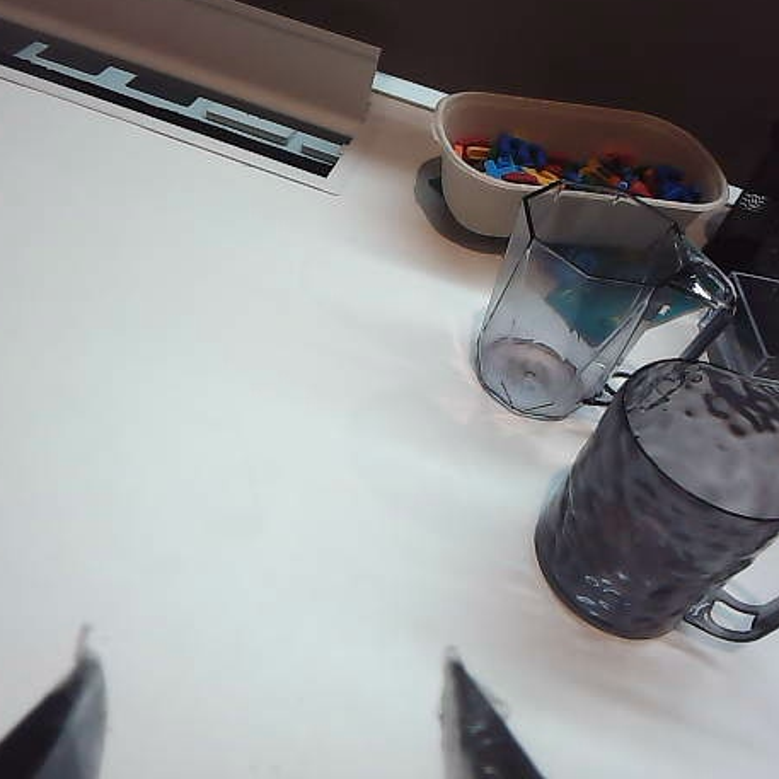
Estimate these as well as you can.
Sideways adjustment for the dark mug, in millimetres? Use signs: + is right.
161

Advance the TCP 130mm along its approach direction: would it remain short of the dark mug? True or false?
true

